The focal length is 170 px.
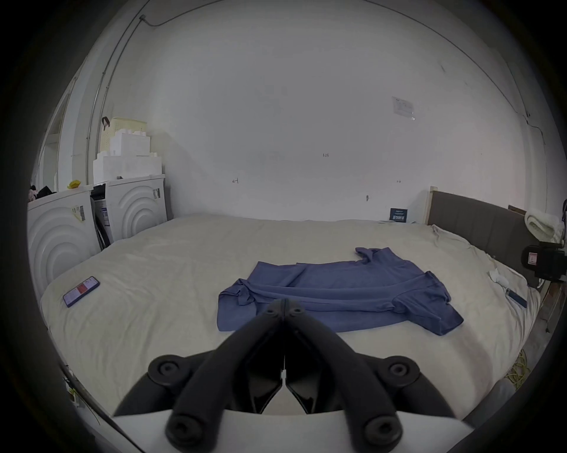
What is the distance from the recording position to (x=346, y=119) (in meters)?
0.97

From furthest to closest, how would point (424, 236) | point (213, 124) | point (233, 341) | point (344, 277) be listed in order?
point (213, 124), point (424, 236), point (344, 277), point (233, 341)

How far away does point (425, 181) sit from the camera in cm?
104.1

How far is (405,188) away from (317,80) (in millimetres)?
1064

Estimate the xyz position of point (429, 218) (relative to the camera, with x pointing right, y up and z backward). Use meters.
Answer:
(1.175, 0.074, -1.020)

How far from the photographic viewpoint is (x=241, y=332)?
6.9 cm

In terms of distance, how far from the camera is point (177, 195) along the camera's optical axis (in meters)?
1.22

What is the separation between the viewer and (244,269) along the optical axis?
502mm

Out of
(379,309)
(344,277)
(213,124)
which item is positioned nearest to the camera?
(379,309)

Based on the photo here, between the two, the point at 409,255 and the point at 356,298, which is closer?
the point at 356,298

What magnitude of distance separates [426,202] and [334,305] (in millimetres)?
1368

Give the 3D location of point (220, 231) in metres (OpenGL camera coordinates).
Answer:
(-0.332, -0.020, -0.840)

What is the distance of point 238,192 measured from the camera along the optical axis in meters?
1.18

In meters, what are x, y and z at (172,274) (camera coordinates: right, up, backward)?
(-0.346, -0.147, -0.432)

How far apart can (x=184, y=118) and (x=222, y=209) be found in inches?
33.62

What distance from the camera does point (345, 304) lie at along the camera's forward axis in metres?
0.35

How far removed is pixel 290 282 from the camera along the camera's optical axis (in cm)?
43.4

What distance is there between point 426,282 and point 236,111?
1.44 m

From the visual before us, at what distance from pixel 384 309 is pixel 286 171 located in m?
1.01

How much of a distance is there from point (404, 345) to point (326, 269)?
326 millimetres

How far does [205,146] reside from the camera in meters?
1.09

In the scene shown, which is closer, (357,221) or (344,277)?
(344,277)
